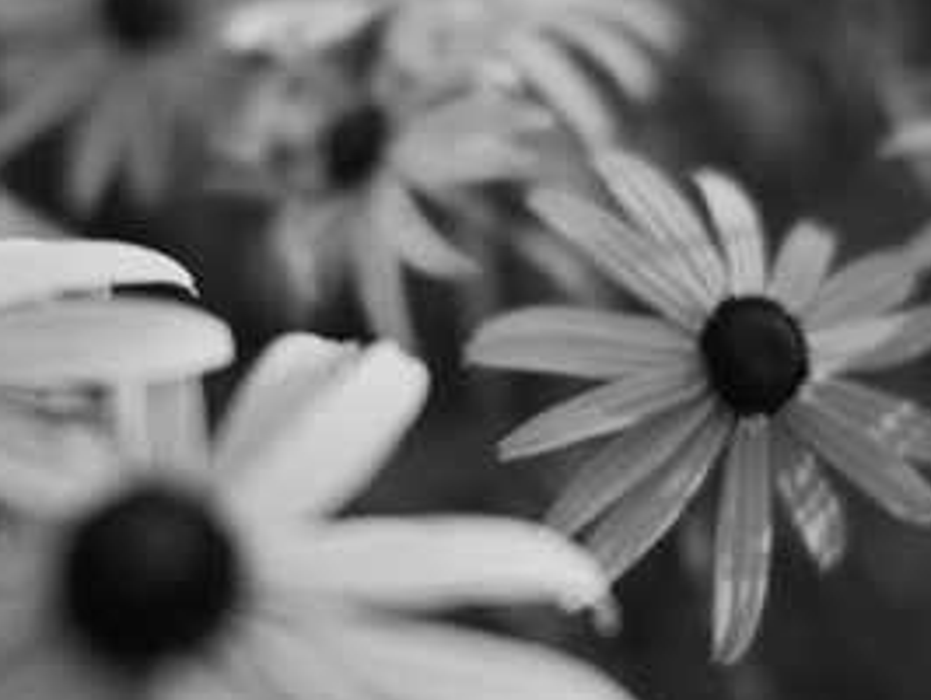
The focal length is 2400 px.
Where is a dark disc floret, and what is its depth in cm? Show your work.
Location: (152, 579)
Edge pixels: (85, 642), (215, 516)
Size in the image = √((215 − 85)² + (642 − 516)²) = 181 px
Real size ≈ 1.6 cm
Distance from the camera = focal length × real size / size in the image = 2400 × 1.6 / 181 = 21.2 cm
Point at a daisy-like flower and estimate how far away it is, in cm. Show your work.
Location: (722, 383)
Edge pixels: (533, 208), (929, 523)
Size in the image = √((929 − 533)² + (523 − 208)²) = 506 px
Real size ≈ 5.9 cm
Distance from the camera = focal length × real size / size in the image = 2400 × 5.9 / 506 = 28.0 cm
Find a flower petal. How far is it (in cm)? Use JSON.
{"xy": [15, 278], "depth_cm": 24.7}
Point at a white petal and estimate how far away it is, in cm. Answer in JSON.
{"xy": [78, 344], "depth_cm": 23.3}
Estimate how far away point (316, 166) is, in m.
0.363
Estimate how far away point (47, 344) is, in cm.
23.4
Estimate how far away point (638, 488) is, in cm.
27.6
